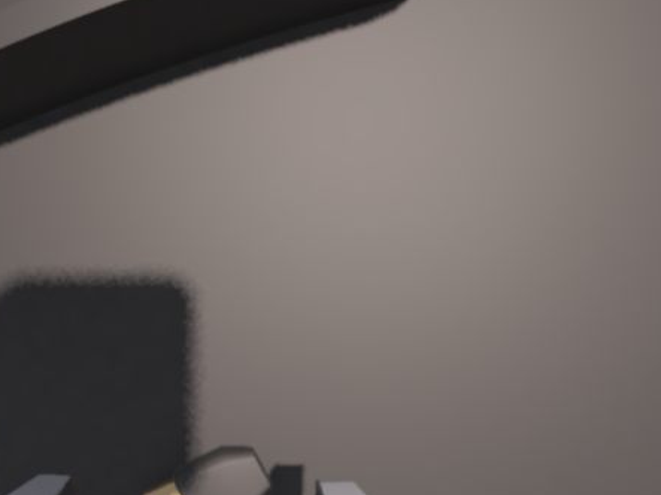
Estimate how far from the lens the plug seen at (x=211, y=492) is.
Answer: 133 mm.
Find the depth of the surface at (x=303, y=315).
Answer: 144 mm.
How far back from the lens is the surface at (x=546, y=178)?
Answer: 151 mm.
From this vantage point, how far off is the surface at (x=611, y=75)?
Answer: 153 mm.
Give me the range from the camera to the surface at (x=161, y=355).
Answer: 140 mm.
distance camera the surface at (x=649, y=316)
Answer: 156 mm.
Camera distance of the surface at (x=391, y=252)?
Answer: 146 mm.
